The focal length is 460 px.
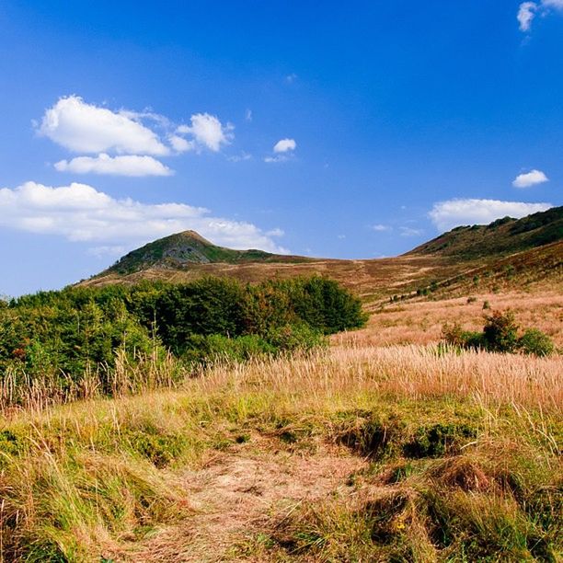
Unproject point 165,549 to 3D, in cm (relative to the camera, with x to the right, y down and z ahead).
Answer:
(-102, 234, 400)

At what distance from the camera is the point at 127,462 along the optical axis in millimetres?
5203

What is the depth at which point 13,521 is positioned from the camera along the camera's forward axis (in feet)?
13.8

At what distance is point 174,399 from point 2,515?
397 cm

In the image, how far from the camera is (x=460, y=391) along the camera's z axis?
24.8 ft

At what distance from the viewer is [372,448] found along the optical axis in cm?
616

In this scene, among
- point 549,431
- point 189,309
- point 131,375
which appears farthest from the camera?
point 189,309

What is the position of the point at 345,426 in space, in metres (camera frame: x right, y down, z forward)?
(0.92, 2.09, 6.60)

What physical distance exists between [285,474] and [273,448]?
0.87 meters

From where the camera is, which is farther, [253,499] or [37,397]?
[37,397]

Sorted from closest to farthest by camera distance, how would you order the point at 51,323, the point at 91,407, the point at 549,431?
the point at 549,431
the point at 91,407
the point at 51,323

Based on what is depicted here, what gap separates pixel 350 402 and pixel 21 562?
5035 mm

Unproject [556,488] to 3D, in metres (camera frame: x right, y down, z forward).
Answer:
(2.37, 1.79, 3.95)

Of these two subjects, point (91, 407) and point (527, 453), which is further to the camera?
point (91, 407)

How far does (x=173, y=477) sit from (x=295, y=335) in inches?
534

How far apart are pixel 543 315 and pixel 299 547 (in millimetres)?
28595

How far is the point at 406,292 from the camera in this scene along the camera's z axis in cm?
7506

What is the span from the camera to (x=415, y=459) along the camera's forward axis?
18.1 ft

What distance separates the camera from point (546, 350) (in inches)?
620

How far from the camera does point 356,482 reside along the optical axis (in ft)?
16.4

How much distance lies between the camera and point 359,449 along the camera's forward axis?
6.17m

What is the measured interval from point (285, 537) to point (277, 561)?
0.89ft

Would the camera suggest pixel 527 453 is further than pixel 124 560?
Yes
